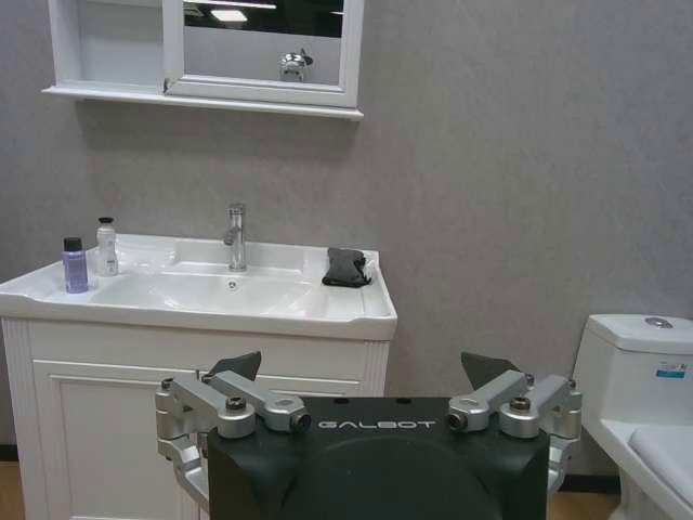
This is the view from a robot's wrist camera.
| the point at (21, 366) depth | 843 mm |
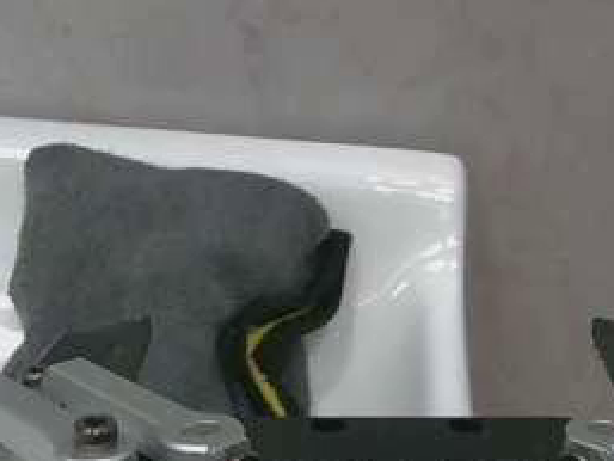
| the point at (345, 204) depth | 319 mm |
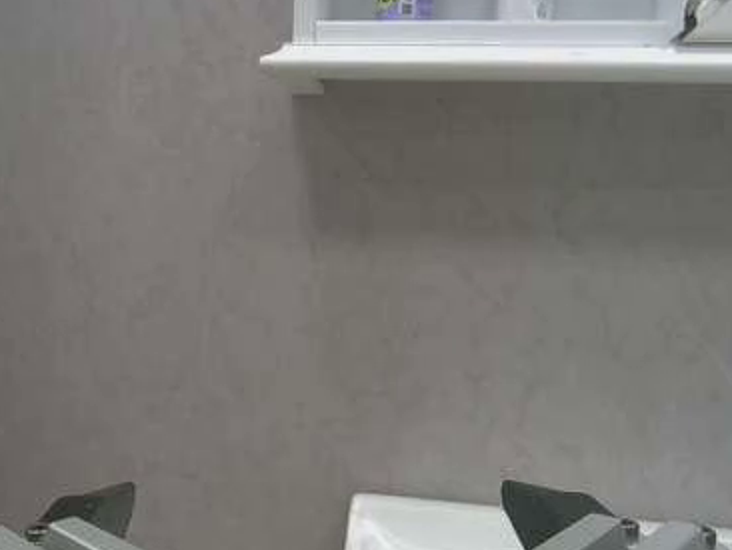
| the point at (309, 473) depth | 731 mm |
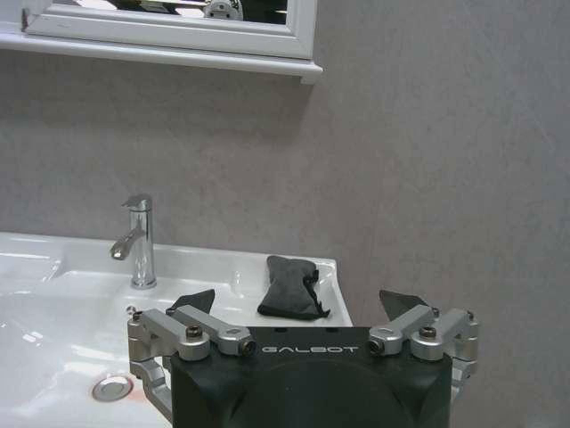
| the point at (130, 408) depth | 525 mm |
